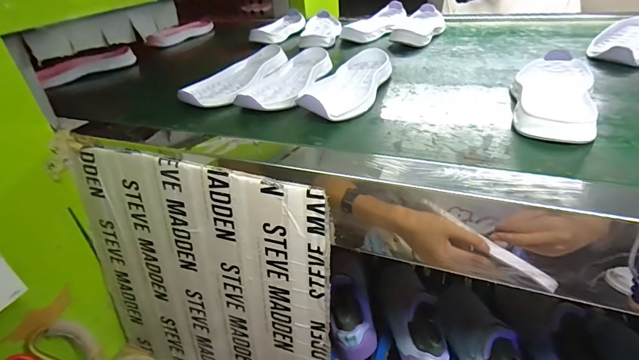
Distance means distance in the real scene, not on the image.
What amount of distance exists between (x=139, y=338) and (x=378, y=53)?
0.576 m

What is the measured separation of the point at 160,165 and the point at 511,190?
33.8 centimetres

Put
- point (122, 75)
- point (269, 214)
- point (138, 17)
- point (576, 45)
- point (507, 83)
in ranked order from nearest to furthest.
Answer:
point (269, 214), point (507, 83), point (138, 17), point (576, 45), point (122, 75)

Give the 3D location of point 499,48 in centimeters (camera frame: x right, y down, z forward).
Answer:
(31.4, -22.9, 62.1)

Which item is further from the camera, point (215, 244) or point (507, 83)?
point (507, 83)

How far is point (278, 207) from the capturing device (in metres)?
0.342

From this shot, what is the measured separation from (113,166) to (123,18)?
0.802 ft

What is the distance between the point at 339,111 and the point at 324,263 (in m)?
0.172

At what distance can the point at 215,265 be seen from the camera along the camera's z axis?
413mm

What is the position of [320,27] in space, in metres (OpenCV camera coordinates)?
(0.003, -0.367, 0.857)

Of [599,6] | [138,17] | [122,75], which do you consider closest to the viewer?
[138,17]

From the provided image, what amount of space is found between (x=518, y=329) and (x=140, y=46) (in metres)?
0.898

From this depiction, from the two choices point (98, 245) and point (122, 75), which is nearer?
point (98, 245)

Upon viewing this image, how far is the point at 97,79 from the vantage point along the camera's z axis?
0.681 metres

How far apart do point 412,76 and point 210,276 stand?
0.395 m

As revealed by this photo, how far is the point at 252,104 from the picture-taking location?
43.8 cm

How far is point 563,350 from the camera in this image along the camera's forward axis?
1.586 feet

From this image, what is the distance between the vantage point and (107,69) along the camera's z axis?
2.321ft

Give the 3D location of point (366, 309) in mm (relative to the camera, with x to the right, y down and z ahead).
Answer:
(75, 207, 572)

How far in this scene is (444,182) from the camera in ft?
0.934

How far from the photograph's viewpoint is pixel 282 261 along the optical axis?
1.209 ft

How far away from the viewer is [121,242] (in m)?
0.469

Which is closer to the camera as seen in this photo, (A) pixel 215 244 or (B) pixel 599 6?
(A) pixel 215 244
